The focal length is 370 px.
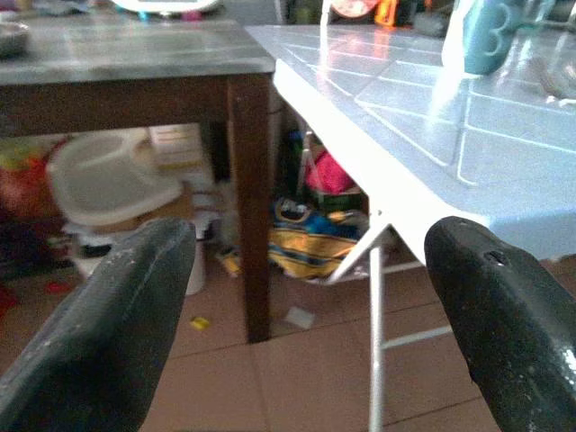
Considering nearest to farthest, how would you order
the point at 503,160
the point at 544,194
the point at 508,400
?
the point at 508,400 → the point at 544,194 → the point at 503,160

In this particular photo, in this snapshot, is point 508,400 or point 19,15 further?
point 19,15

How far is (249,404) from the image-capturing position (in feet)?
2.771

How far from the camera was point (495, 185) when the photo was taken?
229 millimetres

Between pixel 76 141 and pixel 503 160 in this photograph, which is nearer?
pixel 503 160

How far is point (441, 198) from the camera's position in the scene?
216 millimetres

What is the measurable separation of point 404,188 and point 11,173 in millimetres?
1150

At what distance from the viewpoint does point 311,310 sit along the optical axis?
106.5 centimetres

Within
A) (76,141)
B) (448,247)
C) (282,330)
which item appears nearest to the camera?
(448,247)

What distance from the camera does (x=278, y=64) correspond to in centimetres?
53.4

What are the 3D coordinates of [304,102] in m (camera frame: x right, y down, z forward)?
(0.017, -0.134, 0.437)

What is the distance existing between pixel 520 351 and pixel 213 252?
3.670 feet

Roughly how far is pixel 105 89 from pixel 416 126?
439 mm

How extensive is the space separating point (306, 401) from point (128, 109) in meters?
0.730

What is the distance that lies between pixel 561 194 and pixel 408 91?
223mm

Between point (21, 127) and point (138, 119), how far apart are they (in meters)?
0.159

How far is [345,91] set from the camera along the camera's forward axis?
0.398 m

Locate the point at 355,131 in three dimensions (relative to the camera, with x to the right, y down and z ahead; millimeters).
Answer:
(56, -71, 313)

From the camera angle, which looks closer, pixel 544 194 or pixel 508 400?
pixel 508 400

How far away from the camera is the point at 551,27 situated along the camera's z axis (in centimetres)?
88.6

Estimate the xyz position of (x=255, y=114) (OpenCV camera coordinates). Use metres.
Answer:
(-0.057, -0.161, 0.592)

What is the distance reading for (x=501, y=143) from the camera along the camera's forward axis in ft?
0.943

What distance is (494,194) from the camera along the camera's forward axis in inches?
8.62
